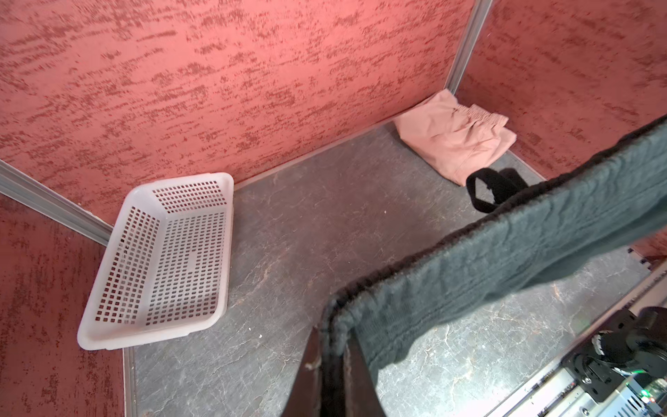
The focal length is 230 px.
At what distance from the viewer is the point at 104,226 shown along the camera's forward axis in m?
0.616

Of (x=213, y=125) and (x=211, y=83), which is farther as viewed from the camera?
(x=213, y=125)

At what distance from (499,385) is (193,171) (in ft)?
2.730

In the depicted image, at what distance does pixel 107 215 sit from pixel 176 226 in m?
0.165

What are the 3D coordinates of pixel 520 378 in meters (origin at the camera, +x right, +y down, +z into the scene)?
(0.369, 0.312, 0.455)

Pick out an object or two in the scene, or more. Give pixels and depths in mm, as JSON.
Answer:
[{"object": "plain black cloth shorts", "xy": [506, 252], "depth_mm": 132}]

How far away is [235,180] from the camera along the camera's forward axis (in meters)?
0.732

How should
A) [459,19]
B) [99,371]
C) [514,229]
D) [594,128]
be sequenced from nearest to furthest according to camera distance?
[514,229] → [99,371] → [594,128] → [459,19]

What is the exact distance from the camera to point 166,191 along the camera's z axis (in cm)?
61.1

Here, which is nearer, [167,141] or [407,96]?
[167,141]

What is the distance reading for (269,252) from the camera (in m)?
0.606

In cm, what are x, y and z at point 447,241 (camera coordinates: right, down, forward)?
(5.8, 1.6, 11.6)

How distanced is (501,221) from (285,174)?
0.663 m

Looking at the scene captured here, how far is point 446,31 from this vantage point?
2.342 feet

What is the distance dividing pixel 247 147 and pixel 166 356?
1.630ft

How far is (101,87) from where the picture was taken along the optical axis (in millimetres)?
424

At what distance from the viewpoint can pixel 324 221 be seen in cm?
64.5

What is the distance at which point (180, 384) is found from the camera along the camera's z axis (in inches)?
18.56
